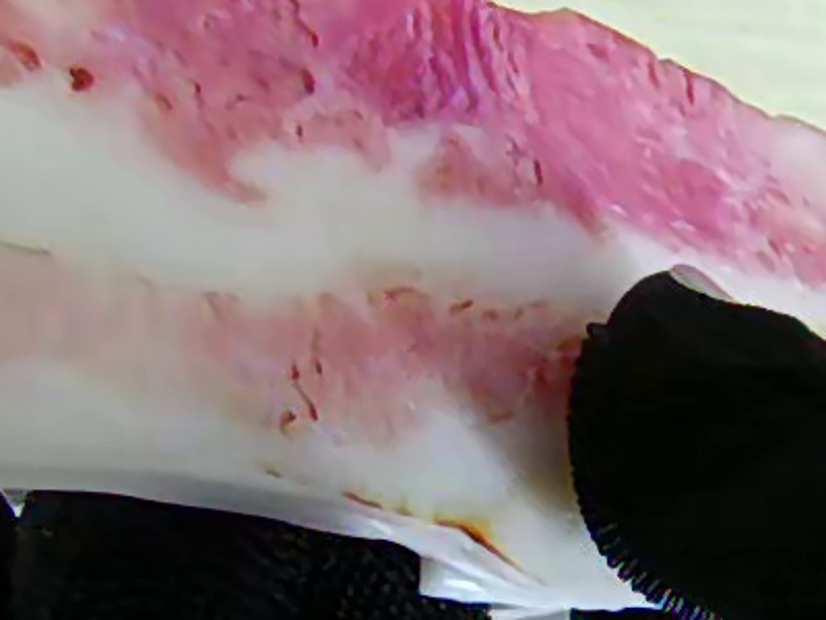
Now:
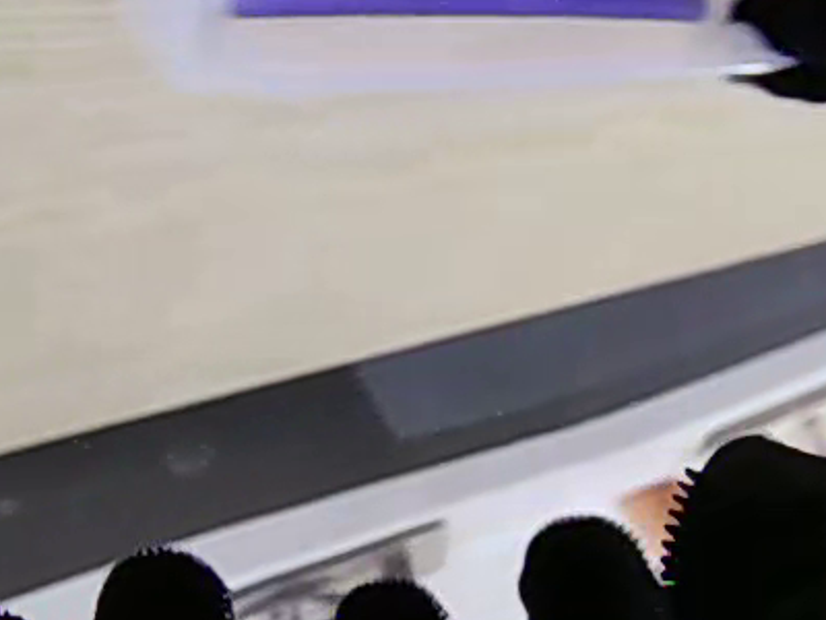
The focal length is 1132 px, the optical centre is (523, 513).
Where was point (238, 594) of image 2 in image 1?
hidden
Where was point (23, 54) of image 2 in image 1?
out of view
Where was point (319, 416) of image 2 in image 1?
hidden
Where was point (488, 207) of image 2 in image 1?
out of view
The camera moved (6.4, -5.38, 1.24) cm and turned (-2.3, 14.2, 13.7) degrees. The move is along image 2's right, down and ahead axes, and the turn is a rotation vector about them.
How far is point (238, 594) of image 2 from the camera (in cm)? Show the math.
Same point in image 1: hidden, so can't triangulate
Depth ≈ 51.0 cm
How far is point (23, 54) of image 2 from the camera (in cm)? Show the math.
Same point in image 1: out of view, so can't triangulate
Depth ≈ 26.9 cm
